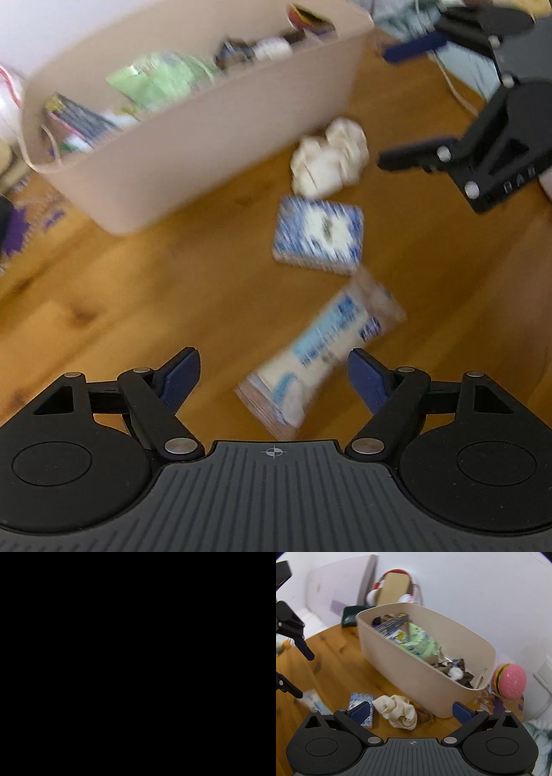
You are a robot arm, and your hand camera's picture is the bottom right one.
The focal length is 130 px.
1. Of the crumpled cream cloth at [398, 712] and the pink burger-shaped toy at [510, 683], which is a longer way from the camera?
the pink burger-shaped toy
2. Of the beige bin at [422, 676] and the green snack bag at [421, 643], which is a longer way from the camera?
the green snack bag
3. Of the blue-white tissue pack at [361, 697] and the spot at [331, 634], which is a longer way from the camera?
the spot at [331, 634]
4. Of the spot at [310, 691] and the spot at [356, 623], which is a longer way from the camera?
the spot at [356, 623]
